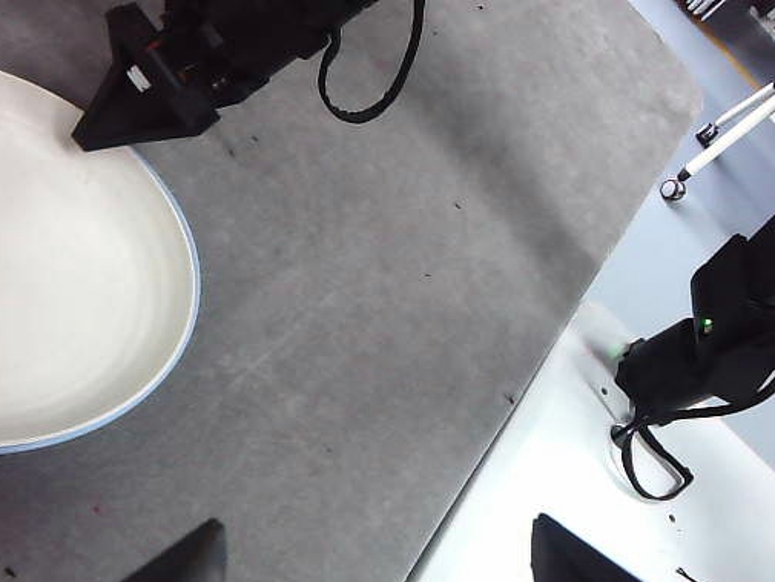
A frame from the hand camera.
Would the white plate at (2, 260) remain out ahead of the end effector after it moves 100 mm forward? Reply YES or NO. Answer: YES
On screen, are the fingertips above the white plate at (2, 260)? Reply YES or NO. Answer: NO.
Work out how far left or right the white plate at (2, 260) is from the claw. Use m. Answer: Around 0.184 m to the left.
